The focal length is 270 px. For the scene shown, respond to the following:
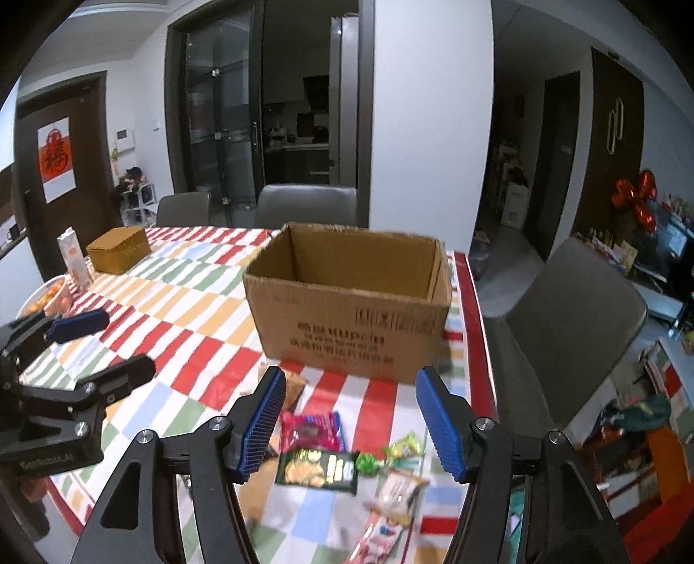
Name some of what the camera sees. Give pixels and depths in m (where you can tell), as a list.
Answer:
- juice carton (74, 255)
- white-pink packet (393, 493): 0.205 m
- woven brown box (118, 249)
- green candy (368, 462): 0.238 m
- pink packet (310, 430): 0.268 m
- green-and-black packet (319, 469): 0.241 m

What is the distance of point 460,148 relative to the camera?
1.102m

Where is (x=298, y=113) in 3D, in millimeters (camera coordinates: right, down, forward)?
(-747, -2630, 3094)

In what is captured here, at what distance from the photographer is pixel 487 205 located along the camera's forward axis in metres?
3.495

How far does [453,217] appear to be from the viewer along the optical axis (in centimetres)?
133.2

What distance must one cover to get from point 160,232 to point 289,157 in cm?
291.1

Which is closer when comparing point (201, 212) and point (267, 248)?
point (267, 248)

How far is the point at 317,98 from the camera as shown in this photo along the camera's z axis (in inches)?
113.32

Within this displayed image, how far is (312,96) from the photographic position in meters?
2.872

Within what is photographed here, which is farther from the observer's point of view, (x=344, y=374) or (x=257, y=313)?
(x=344, y=374)

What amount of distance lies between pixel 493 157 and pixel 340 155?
9.618 feet

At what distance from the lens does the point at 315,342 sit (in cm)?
32.6

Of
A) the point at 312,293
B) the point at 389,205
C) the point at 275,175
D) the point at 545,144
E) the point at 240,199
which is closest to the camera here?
the point at 312,293

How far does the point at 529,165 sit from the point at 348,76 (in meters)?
2.726

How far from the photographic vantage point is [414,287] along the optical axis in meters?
0.411

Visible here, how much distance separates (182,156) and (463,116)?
1974mm

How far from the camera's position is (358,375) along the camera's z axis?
13.85 inches

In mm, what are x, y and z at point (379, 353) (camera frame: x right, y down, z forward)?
(34, 64, 311)
